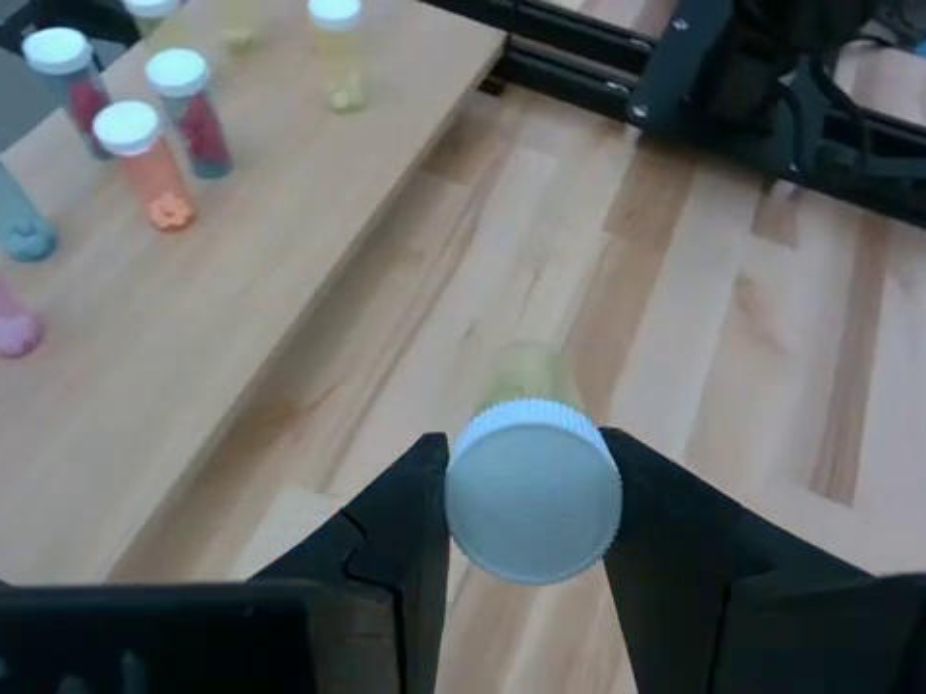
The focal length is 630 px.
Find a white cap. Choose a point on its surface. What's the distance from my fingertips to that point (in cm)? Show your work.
Where the fingertips would meet: pixel (517, 462), depth ≈ 11.0 cm
White cap: pixel (533, 479), depth ≈ 8.8 cm
Ahead = object depth − fingertip depth = 8.8 − 11.0 = -2.2 cm
Right of the fingertips ≈ 0.0 cm
Down from the fingertips ≈ -0.1 cm
Distance = √(ahead² + right² + down²) = √((-2.2)² + 0.0² + (-0.1)²) = 2.2 cm
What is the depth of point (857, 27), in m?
0.344
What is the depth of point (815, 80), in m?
0.420
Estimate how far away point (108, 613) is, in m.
0.036
